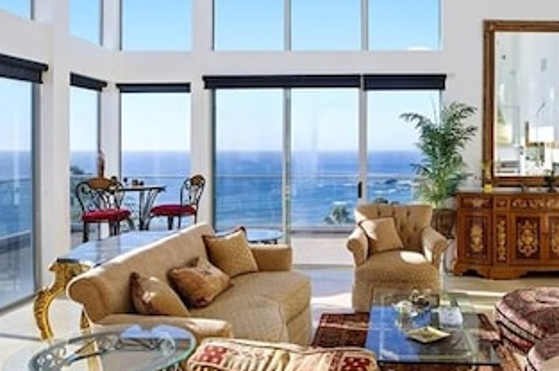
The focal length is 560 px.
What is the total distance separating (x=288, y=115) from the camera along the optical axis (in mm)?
7699

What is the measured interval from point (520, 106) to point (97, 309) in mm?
5767

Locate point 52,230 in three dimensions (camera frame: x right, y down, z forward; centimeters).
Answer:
(-231, 46, 646)

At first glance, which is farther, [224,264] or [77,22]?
[77,22]

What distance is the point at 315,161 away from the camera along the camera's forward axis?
7.74 m

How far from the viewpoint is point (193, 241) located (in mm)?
4491

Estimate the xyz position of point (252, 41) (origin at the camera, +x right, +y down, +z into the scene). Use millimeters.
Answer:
(-325, -1949, 7730)

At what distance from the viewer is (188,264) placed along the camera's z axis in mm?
4180

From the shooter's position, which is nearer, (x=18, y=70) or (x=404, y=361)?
(x=404, y=361)

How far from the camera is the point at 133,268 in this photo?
3.57 metres

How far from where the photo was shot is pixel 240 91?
7.85m

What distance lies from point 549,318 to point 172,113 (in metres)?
5.90

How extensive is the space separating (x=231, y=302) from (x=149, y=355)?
4.31 feet

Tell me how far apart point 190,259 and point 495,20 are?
506cm

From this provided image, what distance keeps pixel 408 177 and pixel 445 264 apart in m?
1.28

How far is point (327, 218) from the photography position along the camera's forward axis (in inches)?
311

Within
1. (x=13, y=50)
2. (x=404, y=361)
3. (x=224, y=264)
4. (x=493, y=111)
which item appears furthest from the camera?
(x=493, y=111)

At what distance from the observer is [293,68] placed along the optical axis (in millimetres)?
7476

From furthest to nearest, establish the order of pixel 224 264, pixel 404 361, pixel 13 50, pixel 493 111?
pixel 493 111 → pixel 13 50 → pixel 224 264 → pixel 404 361

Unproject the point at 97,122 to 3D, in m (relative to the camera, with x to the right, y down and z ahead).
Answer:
(-2.38, -0.87, 8.11)

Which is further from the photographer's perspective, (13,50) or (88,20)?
(88,20)

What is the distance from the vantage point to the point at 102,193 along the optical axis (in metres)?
7.32

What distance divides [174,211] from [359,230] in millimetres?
2876
